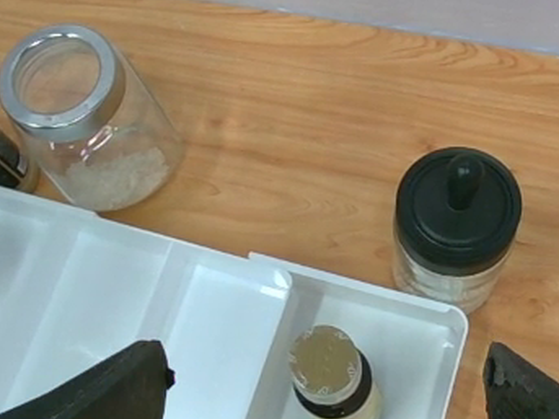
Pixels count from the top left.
the spot at pixel x=330, y=411 observed depth (centimetres):
30.5
the spot at pixel x=540, y=318 camera range (centimetres):
41.6
straight-line distance the spot at pixel x=343, y=367 to the spot at pixel x=235, y=294 (centimetres):
18.4
measured distance the spot at pixel x=540, y=318 to the spot at pixel x=523, y=167 (centimetres):
10.4
